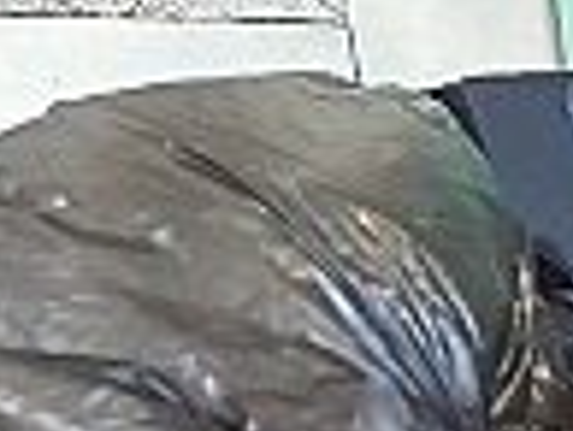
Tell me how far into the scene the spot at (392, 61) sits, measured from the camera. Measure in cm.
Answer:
I'd say 88.0 cm.
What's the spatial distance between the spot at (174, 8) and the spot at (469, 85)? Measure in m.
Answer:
It comes to 0.471 m.
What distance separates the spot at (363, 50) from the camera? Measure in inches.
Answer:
Looks like 34.3 in.
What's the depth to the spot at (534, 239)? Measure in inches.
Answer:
It's about 20.3 in away.
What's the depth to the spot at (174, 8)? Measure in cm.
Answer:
The spot at (174, 8) sits about 80.8 cm away.
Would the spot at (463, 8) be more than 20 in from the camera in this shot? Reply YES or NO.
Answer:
YES.
